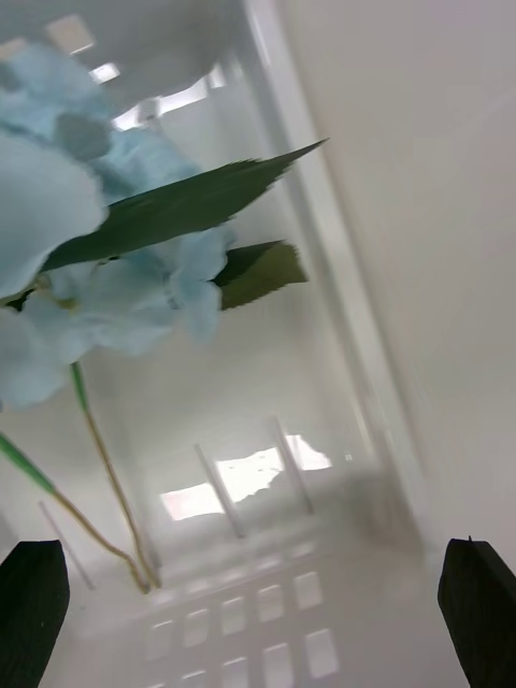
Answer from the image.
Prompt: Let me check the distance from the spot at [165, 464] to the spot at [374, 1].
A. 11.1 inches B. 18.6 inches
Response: A.

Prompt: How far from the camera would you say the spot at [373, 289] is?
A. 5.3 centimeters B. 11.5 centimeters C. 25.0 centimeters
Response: C.

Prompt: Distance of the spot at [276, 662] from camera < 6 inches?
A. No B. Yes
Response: A.

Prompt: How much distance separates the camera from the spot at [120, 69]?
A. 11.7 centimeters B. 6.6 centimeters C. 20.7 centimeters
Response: C.

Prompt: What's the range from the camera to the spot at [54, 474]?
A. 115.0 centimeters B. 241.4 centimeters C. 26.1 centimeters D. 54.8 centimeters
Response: C.

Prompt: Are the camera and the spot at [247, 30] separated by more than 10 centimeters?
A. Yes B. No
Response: A.

